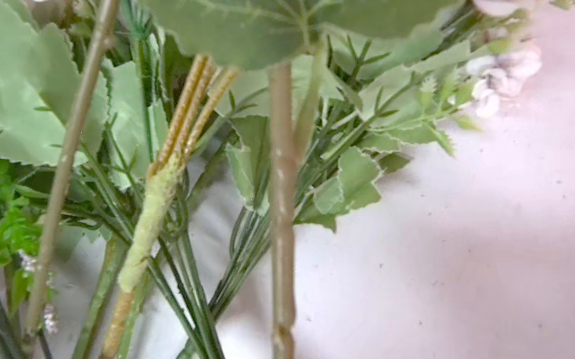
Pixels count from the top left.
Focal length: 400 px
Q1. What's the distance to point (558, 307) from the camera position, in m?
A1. It's roughly 0.162 m from the lens.

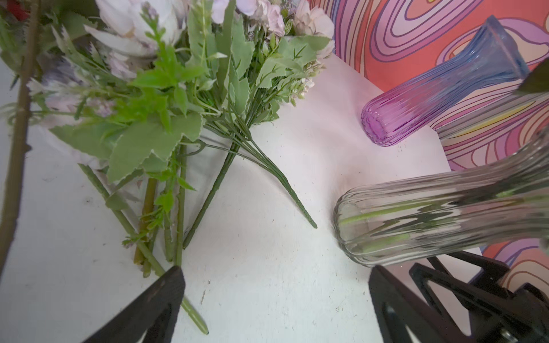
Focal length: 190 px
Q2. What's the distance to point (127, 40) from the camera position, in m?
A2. It's roughly 0.101 m from the lens.

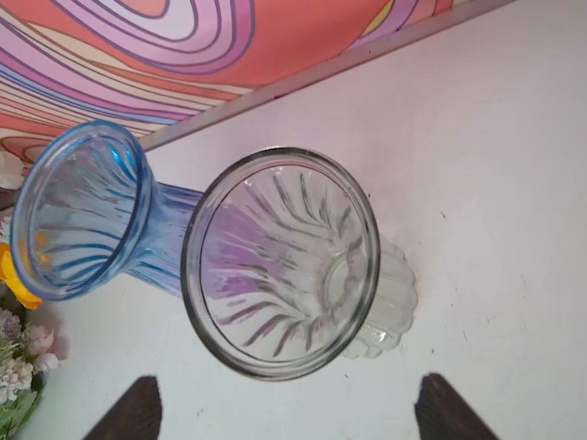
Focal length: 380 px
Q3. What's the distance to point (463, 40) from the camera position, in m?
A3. It's roughly 0.390 m from the lens.

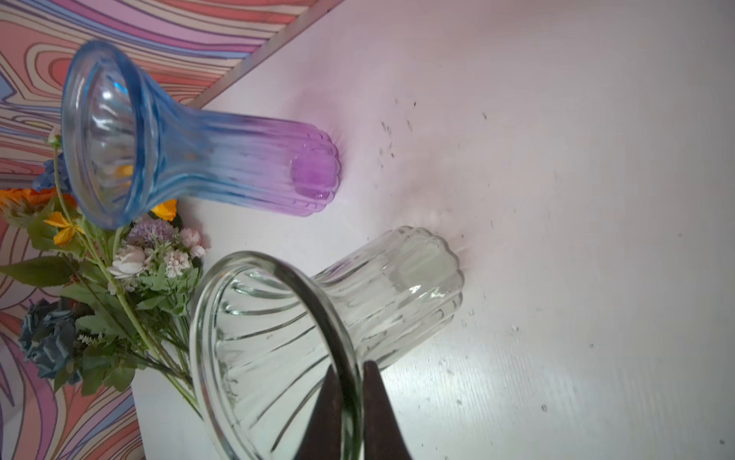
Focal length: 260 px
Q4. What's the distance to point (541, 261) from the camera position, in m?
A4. It's roughly 0.239 m from the lens.

